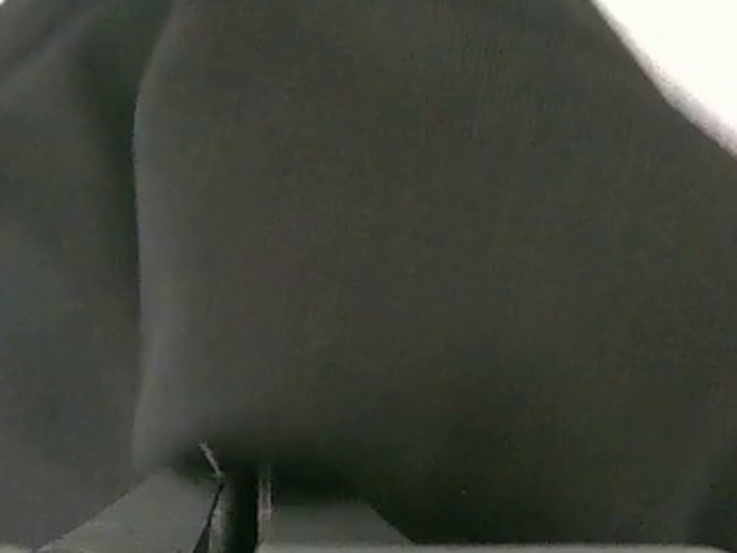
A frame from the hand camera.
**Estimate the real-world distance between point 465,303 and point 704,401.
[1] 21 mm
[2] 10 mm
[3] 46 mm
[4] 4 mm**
3

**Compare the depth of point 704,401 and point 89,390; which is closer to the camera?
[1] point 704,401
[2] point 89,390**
1

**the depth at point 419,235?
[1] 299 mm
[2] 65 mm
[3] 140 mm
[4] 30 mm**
3

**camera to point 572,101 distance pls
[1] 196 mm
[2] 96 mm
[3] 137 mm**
3

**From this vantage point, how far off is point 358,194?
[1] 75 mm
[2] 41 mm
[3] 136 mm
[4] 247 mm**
3

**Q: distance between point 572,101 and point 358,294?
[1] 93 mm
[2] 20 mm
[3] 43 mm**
3

